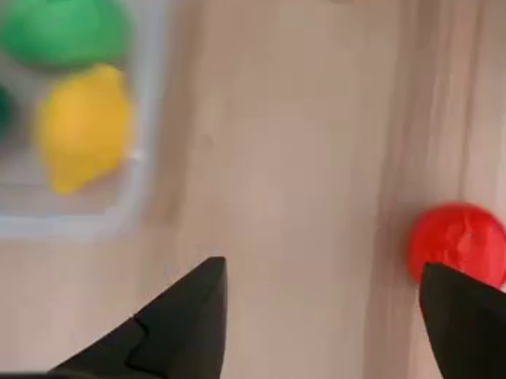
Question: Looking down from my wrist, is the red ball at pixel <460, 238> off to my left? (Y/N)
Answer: N.

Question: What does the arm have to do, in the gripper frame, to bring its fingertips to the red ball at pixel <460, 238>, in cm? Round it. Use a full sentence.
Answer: The fingertips will meet the red ball at pixel <460, 238> after a gripper-frame move of 8 cm to the right, 5 cm down and 12 cm forward.

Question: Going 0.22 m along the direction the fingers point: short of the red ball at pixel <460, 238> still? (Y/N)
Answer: N.

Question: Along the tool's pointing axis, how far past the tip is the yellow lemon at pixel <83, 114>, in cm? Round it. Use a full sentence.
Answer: For the fingertips to be even with the yellow lemon at pixel <83, 114>, the arm must advance 11 cm.

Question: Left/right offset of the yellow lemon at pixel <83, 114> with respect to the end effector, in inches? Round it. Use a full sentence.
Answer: The TCP must translate sideways to align with the yellow lemon at pixel <83, 114>, by 4 in to the left.

